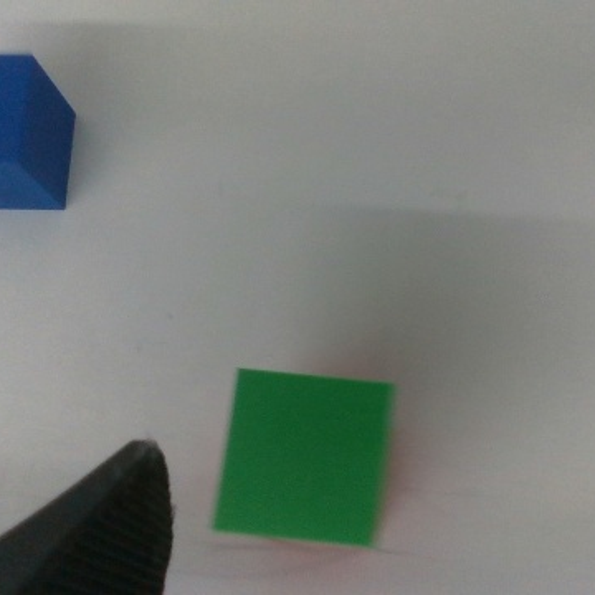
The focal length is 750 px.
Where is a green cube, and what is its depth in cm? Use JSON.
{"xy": [303, 481], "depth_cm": 22.6}
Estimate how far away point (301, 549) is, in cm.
31.9
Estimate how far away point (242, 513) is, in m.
0.222
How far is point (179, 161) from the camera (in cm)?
36.2
